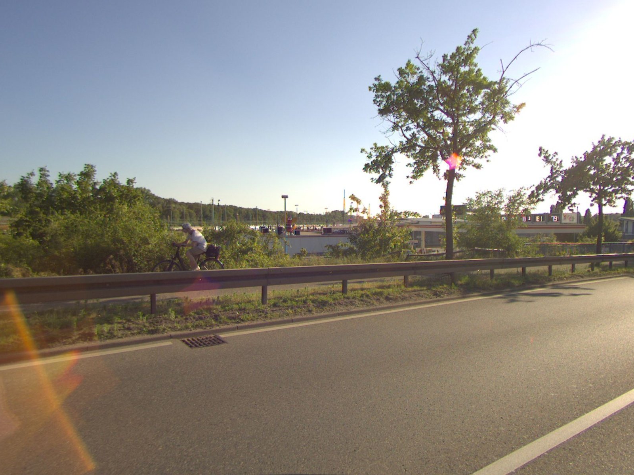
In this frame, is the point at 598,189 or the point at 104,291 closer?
the point at 104,291

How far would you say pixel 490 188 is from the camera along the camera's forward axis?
20612 mm

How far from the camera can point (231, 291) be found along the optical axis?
8.15 meters

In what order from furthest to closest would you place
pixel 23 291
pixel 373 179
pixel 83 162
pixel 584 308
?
1. pixel 83 162
2. pixel 373 179
3. pixel 584 308
4. pixel 23 291

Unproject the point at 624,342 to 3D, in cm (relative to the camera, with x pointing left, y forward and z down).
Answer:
(-442, 575, 145)

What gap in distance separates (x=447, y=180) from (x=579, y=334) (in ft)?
20.5

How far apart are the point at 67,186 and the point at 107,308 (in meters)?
7.28

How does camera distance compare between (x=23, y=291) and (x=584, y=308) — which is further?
(x=584, y=308)

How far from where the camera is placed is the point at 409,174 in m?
12.4

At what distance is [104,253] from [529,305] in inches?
389

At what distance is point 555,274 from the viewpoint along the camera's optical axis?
1357 centimetres

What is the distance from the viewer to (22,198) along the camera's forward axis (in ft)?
37.1

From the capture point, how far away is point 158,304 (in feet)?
21.4

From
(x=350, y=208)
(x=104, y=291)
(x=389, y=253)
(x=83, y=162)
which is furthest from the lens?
(x=350, y=208)

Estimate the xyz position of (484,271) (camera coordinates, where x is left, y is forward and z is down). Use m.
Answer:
(-5.71, 13.53, 1.12)

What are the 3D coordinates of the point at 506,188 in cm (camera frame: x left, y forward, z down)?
(-986, 2072, -247)

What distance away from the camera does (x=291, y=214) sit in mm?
40463

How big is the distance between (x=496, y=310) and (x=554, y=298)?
2749mm

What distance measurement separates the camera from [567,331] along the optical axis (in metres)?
6.26

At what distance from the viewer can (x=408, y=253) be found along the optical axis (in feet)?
53.3

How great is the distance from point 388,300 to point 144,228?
20.6 ft

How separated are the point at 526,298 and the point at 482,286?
4.03 ft

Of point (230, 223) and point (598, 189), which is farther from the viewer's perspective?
point (598, 189)
